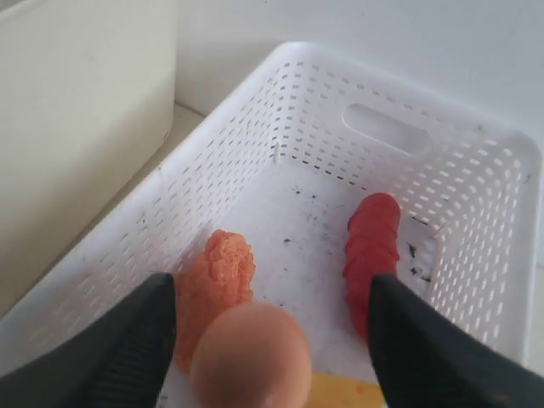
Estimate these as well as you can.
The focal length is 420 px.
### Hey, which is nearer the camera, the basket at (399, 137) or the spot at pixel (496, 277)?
The spot at pixel (496, 277).

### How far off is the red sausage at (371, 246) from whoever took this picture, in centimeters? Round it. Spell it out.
Twenty-three centimetres.

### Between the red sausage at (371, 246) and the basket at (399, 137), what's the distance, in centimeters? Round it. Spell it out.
Seven centimetres.

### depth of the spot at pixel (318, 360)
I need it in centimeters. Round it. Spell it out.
Twenty-one centimetres.

